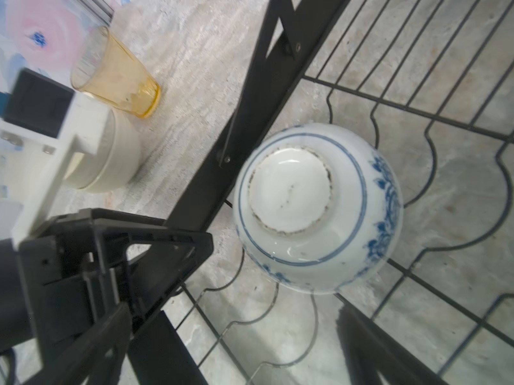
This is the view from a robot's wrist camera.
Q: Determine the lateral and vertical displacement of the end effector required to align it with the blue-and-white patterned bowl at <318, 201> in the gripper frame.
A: Right by 4.4 centimeters, up by 3.5 centimeters
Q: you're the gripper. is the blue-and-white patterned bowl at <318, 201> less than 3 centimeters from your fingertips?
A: No
